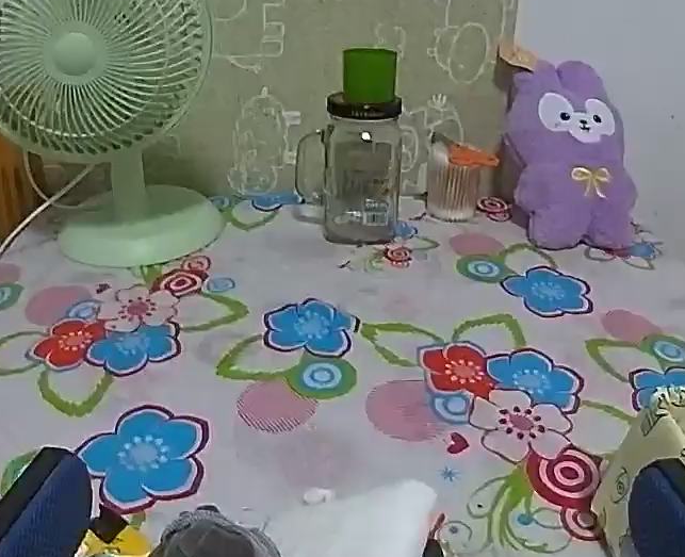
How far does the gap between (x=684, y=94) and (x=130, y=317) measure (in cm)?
70.6

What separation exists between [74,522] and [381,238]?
56.5cm

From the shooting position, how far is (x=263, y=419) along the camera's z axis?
0.419m

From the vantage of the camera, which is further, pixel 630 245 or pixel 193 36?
pixel 630 245

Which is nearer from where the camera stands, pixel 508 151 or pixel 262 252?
pixel 262 252

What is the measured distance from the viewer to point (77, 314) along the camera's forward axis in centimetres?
52.5

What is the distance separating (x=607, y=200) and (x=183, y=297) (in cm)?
43.3

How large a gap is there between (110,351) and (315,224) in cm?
28.8

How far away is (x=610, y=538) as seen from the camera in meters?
0.310

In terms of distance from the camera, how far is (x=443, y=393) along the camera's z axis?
1.466 ft

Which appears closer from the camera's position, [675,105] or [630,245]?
[630,245]

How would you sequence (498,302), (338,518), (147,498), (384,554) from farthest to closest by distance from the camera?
(498,302)
(147,498)
(338,518)
(384,554)

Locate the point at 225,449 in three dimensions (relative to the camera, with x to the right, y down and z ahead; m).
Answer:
(-0.073, 0.106, 0.393)

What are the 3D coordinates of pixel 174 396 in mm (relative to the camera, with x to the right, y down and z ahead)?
(-115, 81, 435)

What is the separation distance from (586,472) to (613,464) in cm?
6.6

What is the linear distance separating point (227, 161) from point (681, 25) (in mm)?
589

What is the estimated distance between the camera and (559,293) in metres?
0.575

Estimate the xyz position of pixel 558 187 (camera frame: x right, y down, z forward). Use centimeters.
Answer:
(22.1, -9.2, 64.4)

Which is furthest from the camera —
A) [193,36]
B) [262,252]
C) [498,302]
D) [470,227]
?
[470,227]

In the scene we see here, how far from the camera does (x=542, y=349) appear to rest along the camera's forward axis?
49.4 cm

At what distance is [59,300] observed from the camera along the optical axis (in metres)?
0.542

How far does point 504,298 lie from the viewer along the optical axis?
56.4 cm

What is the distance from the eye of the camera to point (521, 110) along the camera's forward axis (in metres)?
0.683
